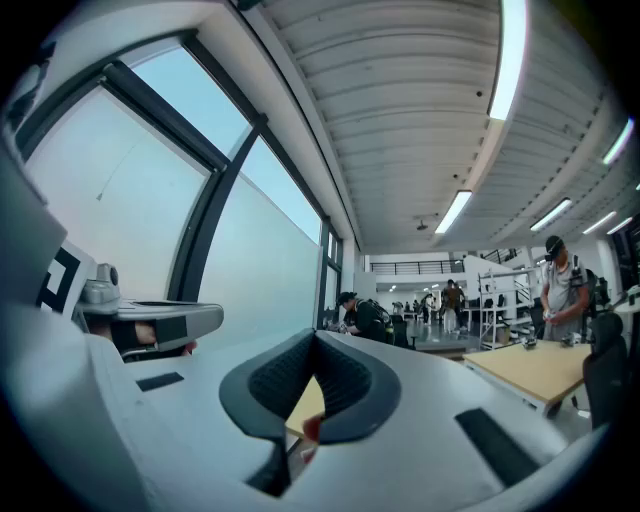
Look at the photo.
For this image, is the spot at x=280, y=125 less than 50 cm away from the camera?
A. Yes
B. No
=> B
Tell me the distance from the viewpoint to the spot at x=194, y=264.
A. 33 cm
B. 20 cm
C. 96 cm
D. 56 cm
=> D
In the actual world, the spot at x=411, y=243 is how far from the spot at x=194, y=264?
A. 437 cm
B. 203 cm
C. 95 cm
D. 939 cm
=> A
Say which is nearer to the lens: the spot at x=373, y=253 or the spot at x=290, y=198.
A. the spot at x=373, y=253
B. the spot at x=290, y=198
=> B
